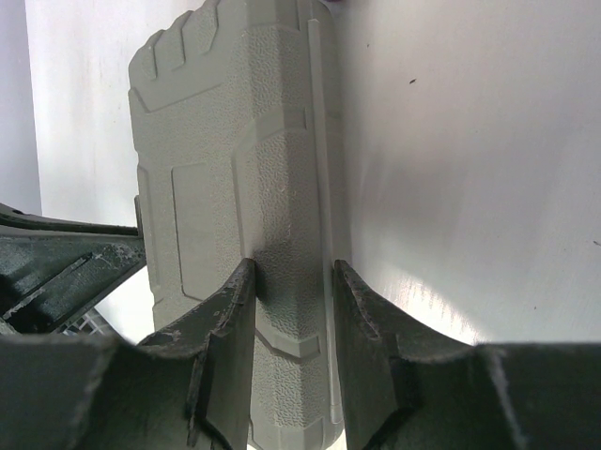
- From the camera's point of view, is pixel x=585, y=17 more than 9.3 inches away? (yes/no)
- no
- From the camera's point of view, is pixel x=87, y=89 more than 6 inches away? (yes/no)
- yes
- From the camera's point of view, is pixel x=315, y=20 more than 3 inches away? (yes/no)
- yes
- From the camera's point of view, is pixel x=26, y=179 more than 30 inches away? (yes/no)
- no
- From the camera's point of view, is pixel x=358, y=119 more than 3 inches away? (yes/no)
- yes
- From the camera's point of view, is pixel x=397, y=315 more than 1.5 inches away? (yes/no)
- yes
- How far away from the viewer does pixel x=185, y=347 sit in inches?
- 2.7 inches from the camera.
